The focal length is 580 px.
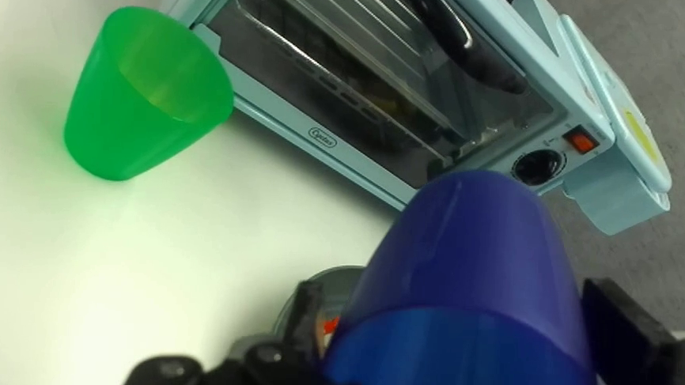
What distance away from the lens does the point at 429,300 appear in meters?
0.132

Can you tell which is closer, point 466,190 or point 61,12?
point 466,190

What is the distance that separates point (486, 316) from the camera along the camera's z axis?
0.126m

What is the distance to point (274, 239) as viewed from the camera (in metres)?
0.427

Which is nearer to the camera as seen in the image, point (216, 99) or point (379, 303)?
point (379, 303)

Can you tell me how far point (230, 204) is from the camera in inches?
16.24

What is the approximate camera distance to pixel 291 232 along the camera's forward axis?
44.7cm

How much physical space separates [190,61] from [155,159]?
0.210 feet

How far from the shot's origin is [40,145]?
1.061 ft

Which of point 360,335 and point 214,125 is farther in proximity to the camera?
point 214,125

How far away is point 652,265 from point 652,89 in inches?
12.12

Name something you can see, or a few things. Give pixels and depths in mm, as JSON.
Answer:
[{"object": "blue cup", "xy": [466, 300], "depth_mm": 130}]

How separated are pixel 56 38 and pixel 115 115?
108mm

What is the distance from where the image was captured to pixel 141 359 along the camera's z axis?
0.299m

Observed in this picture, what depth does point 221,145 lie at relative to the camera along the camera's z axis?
44.1 centimetres

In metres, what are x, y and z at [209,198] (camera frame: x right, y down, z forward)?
(-0.092, 0.004, 0.400)

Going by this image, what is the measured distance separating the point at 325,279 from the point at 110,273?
0.443 feet

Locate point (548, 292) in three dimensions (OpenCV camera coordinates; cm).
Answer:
(5.1, 2.5, 14.2)
